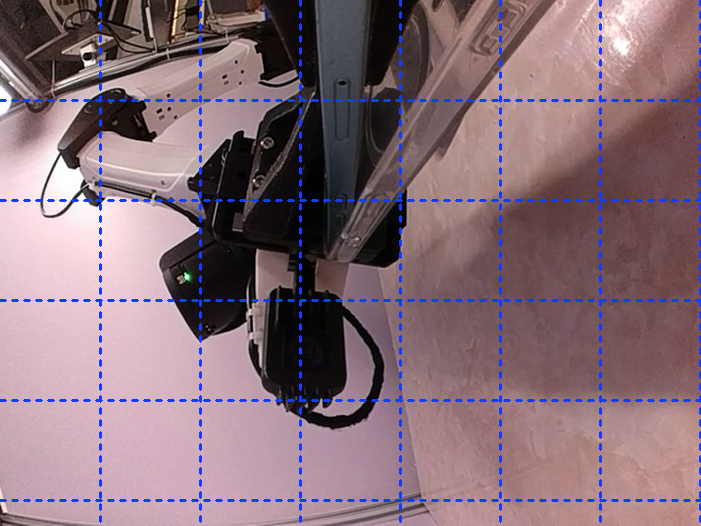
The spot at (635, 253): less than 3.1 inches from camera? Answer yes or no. No
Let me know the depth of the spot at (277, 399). Judging by eye, the spot at (277, 399) is 6.2 inches from the camera.
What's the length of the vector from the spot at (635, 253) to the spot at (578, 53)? The straight-line distance between the spot at (635, 253) and the spot at (578, 53) is 3.1 inches.
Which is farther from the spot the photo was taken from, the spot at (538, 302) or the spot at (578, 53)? As for the spot at (538, 302) and the spot at (578, 53), the farther away is the spot at (538, 302).
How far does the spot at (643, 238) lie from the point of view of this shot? The distance between the camera and the spot at (643, 238) comes out to 4.2 inches.
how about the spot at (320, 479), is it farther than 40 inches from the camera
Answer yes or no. No
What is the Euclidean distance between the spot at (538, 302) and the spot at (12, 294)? A straight line from the spot at (538, 302) to the spot at (12, 294) would be 36.8 inches long.
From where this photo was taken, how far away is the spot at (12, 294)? The camera is separated from the spot at (12, 294) by 24.2 inches.
